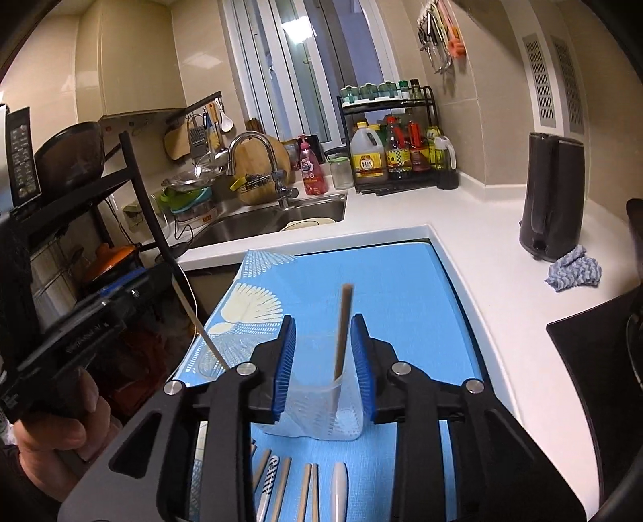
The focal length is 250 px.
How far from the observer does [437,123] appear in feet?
2.705

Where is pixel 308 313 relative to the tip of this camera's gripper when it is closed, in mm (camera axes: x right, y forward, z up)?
(-26, 344, -61)

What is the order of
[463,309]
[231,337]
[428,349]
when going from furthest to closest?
1. [231,337]
2. [463,309]
3. [428,349]

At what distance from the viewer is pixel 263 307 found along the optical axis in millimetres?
516

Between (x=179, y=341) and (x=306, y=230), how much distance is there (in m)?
0.657

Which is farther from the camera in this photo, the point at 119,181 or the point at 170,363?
the point at 170,363

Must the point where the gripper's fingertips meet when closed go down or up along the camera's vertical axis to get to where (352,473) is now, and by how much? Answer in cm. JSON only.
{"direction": "down", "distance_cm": 20.4}

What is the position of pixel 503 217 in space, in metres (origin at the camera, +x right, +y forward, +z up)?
(0.487, 0.522, 0.121)

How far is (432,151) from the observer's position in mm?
845

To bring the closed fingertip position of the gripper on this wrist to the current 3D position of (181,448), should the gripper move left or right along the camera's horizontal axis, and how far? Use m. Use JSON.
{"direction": "left", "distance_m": 0.043}

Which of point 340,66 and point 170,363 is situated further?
point 340,66

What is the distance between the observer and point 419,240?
23.76 inches

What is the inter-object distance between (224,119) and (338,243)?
91.5cm

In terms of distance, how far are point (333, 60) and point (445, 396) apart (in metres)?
1.318

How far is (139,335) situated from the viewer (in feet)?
2.053

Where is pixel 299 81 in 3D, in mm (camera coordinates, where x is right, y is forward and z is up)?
(-109, 985, 905)

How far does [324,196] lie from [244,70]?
0.826m

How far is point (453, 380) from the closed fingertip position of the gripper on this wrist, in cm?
25.9

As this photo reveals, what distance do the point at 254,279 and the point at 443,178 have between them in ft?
2.423

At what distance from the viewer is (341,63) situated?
2.944 feet

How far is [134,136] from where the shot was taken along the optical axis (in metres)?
0.849

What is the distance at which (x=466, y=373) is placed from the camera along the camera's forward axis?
10.75 inches

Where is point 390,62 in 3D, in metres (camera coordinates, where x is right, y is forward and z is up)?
(0.326, 0.836, 0.944)

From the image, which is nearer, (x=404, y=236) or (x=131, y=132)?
(x=404, y=236)

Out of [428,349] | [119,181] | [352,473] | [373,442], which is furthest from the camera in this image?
[119,181]

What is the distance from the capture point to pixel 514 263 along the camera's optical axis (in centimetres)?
36.5

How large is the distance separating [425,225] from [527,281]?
310 millimetres
